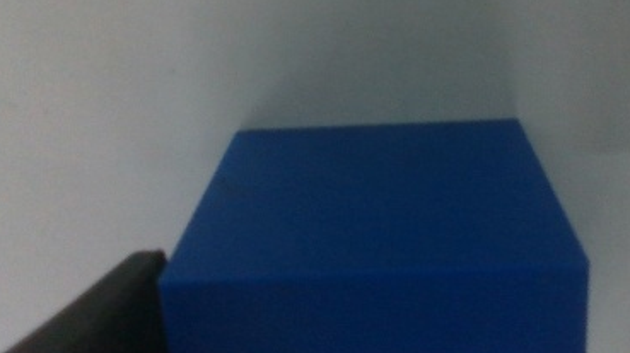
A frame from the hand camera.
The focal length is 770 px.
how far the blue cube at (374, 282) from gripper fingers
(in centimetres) It measures 2.0 centimetres.
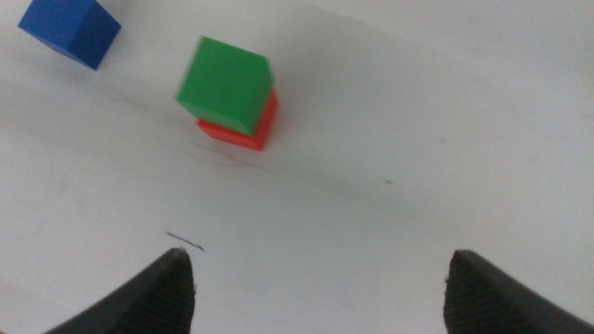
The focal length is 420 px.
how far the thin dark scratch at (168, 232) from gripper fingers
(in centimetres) It measures 30.0 centimetres.
